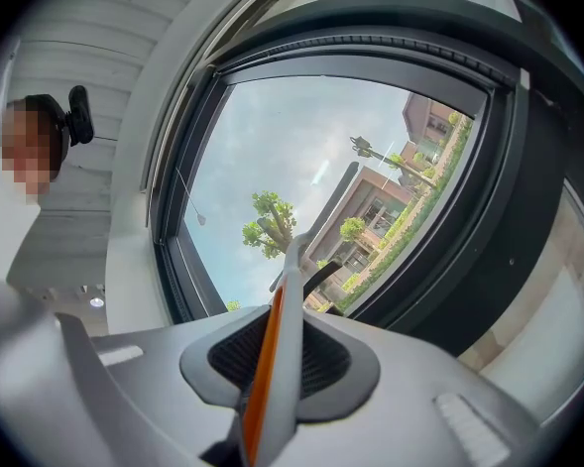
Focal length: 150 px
The surface at (187, 165) and the surface at (361, 346): which is further from the camera?
The surface at (187, 165).
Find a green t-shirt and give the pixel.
No green t-shirt in this image.
does the camera sit more than 4.2 centimetres from the surface at (265, 316)
Yes.
